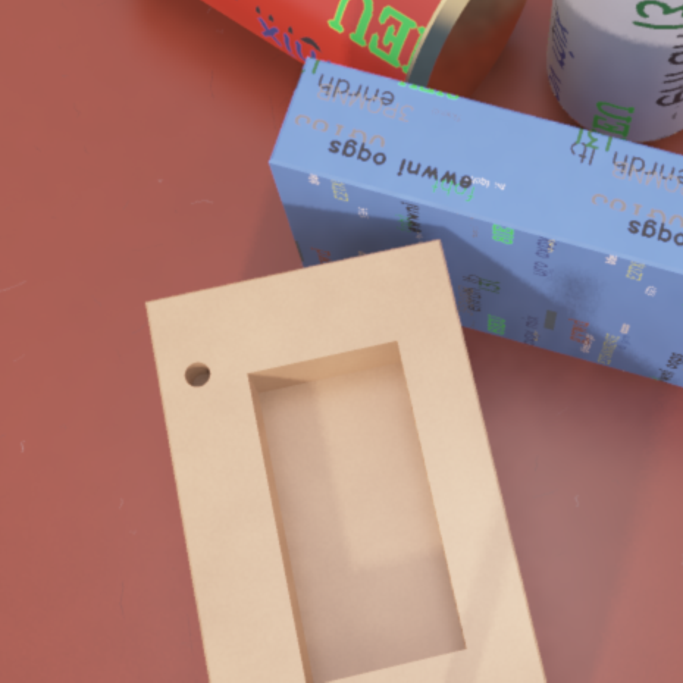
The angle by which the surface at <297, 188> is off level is 90°.
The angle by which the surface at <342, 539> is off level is 0°.
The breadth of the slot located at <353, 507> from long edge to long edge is 3.5 cm.
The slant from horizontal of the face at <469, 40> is 90°.
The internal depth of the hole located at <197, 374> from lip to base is 1.0 cm.
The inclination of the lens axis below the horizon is 72°.
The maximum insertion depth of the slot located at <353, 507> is 1.8 cm.
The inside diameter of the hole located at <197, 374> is 0.6 cm.
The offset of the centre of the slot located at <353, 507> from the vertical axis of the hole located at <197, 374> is 4.8 cm.
